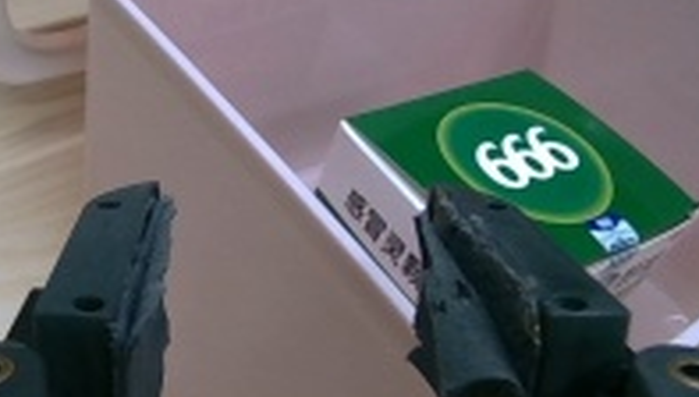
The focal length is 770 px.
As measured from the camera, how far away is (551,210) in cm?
23.2

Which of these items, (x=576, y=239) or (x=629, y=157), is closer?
(x=576, y=239)

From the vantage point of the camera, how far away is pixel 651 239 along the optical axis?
24.0cm

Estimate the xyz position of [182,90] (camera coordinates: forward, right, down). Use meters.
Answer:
(0.158, -0.035, -0.023)

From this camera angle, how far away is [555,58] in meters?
0.34

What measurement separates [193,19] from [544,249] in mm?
161

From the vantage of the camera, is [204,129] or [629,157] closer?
[204,129]

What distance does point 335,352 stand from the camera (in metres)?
0.15

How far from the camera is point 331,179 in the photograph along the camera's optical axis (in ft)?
0.81

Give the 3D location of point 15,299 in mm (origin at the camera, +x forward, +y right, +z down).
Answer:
(249, -114, 35)

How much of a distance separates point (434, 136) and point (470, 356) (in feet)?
0.53

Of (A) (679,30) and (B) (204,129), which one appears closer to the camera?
(B) (204,129)

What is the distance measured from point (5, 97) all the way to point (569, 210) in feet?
0.76

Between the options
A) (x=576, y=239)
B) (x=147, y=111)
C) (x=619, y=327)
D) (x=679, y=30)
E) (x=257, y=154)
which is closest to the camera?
(x=619, y=327)

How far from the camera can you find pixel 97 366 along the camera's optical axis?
2.83 inches

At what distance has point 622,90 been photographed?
0.32 m

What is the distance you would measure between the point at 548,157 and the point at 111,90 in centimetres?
13.5

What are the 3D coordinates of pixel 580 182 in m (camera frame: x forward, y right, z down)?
(0.244, 0.067, -0.005)

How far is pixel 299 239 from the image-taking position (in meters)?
0.14

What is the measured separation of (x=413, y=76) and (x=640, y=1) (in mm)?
87

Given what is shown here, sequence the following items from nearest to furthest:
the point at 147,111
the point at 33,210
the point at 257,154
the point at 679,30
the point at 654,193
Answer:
1. the point at 257,154
2. the point at 147,111
3. the point at 654,193
4. the point at 33,210
5. the point at 679,30

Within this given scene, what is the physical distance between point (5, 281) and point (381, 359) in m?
0.17

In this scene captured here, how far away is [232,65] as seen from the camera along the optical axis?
0.832 ft
